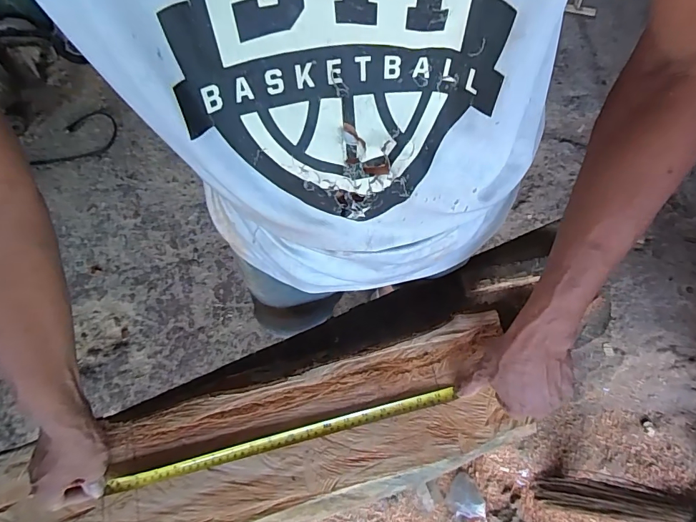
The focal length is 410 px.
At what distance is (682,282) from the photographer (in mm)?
1233

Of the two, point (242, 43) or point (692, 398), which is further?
point (692, 398)

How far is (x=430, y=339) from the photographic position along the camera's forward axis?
57.1cm

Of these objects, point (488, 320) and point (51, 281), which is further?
point (488, 320)

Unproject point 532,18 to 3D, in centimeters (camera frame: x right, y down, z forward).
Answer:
(9.5, -12.4, 20.9)

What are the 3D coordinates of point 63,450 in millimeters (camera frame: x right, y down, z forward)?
(-304, 204, 462)

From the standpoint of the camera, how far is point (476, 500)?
1.09m

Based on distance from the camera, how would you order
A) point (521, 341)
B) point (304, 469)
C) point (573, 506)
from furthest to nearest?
point (573, 506), point (304, 469), point (521, 341)

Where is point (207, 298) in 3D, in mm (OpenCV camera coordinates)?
(-454, 125, 1386)

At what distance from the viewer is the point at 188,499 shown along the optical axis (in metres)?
0.53

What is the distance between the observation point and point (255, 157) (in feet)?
0.94

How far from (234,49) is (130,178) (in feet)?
5.06

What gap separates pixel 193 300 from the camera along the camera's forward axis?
1.38 m

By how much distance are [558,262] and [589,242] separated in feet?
0.12

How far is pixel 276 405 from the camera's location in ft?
1.86

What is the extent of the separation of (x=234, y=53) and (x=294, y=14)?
0.04 meters

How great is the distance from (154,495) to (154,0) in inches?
21.92

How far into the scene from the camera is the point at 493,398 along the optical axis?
0.53m

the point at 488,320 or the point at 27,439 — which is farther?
the point at 27,439

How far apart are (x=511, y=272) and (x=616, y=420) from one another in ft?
2.79

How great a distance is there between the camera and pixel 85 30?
21.2cm

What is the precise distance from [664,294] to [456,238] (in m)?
1.21

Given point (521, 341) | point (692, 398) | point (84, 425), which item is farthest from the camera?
point (692, 398)
